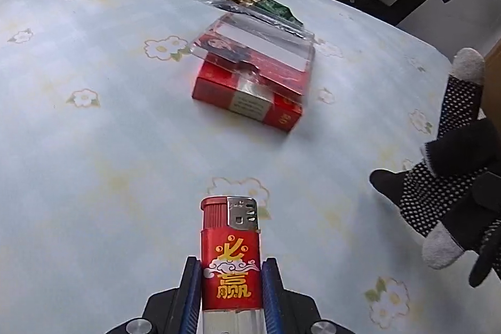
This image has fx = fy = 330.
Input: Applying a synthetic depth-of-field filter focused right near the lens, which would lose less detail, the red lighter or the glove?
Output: the red lighter
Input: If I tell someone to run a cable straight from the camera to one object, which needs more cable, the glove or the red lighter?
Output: the glove
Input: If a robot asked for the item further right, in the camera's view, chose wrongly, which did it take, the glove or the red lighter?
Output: the red lighter
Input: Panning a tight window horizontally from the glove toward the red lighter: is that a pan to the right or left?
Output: left
